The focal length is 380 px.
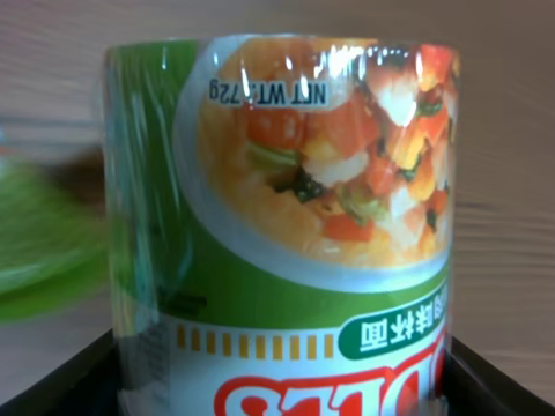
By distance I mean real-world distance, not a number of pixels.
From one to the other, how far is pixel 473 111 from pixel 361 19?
124 millimetres

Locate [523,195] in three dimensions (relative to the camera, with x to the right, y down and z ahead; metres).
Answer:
(0.219, -0.011, 0.332)

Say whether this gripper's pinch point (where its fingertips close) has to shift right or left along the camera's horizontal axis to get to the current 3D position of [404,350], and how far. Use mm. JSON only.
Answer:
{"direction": "right", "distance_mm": 22}

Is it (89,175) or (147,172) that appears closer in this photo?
(147,172)

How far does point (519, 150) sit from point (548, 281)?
12.6 centimetres

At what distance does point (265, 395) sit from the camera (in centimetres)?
5.9

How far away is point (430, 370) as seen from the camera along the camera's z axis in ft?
0.22

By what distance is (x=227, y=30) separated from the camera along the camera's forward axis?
0.712 feet

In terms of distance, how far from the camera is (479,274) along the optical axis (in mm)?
306

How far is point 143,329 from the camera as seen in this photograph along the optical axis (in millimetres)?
65

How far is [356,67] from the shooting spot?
5.4 centimetres

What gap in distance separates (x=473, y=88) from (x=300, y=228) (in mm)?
313

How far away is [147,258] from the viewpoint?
62 millimetres

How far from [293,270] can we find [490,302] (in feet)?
1.04

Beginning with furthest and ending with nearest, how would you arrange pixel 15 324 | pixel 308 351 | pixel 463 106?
pixel 463 106, pixel 15 324, pixel 308 351

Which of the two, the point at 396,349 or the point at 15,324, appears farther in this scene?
the point at 15,324

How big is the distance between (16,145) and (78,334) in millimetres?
95

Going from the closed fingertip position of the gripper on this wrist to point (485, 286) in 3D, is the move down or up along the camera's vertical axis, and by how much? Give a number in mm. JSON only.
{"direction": "down", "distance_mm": 30}

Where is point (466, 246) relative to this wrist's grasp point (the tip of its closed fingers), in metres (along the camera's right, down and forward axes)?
(0.152, -0.003, 0.205)

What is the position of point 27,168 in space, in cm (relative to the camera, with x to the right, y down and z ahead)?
(-11.8, -1.9, 17.5)

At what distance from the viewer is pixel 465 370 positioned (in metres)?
0.07

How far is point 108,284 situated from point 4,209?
0.06 meters

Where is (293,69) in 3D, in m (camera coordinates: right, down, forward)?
(0.002, -0.020, 0.053)

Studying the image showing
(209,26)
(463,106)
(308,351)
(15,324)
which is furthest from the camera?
(463,106)

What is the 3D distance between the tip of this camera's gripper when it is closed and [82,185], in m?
0.14

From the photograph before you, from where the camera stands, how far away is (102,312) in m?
0.19
